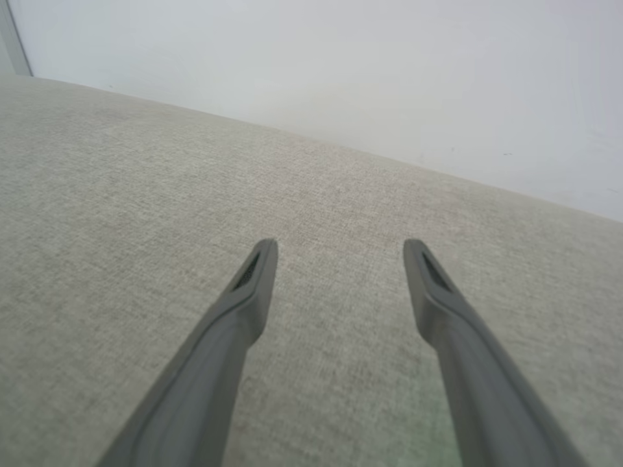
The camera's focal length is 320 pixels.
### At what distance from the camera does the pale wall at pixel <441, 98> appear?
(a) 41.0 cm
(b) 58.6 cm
(a) 41.0 cm

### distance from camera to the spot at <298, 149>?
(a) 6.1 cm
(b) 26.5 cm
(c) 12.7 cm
(b) 26.5 cm

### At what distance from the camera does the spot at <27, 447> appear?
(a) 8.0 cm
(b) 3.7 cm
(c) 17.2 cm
(a) 8.0 cm

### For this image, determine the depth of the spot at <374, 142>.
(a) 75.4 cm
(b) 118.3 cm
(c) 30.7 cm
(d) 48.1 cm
(d) 48.1 cm

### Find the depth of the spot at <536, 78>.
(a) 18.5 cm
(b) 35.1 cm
(b) 35.1 cm

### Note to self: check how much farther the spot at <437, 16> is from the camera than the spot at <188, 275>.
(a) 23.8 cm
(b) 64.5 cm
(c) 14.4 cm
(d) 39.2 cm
(a) 23.8 cm

